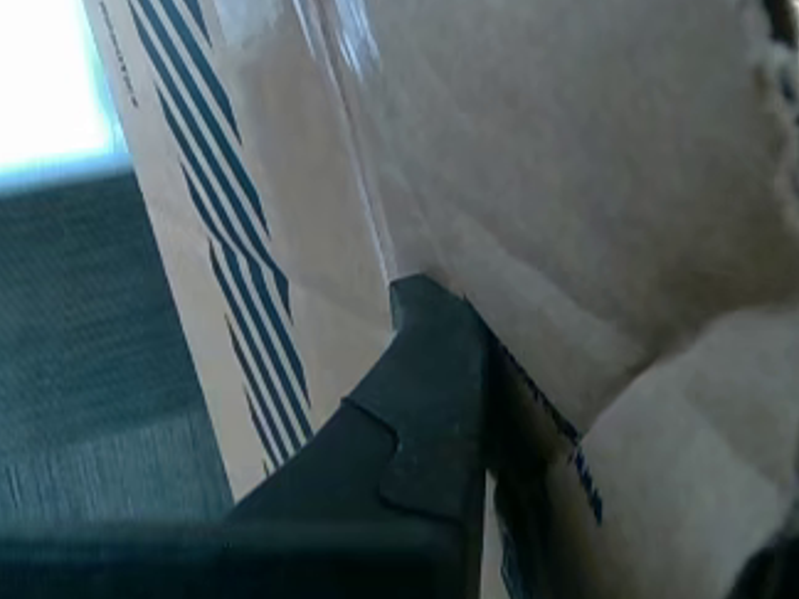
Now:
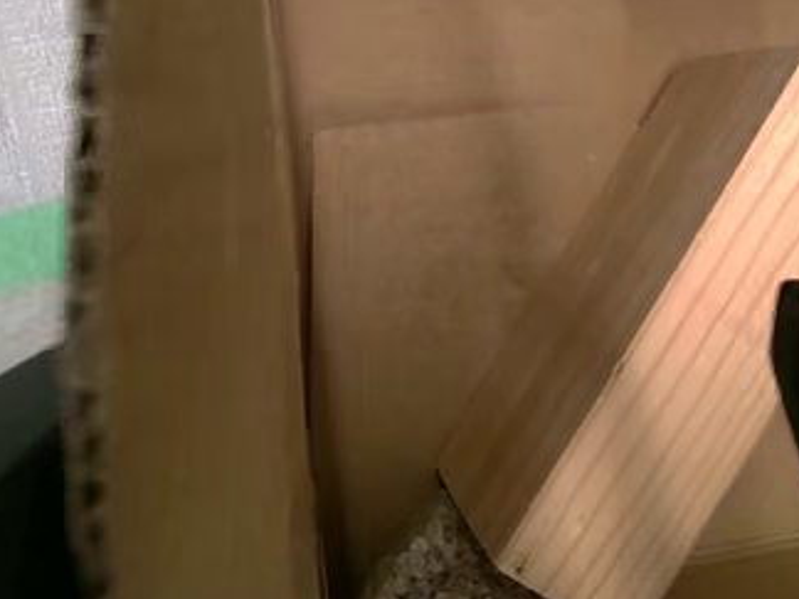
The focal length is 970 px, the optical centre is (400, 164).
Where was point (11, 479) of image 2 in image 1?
on the gripper
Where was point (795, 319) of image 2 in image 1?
on the gripper
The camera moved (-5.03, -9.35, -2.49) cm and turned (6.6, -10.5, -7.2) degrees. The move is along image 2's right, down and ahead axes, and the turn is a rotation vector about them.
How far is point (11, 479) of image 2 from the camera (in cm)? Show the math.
Same point in image 1: it moves with the camera, so can't triangulate
Depth ≈ 6.2 cm
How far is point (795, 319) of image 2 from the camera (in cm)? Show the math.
Same point in image 1: it moves with the camera, so can't triangulate
Depth ≈ 10.0 cm
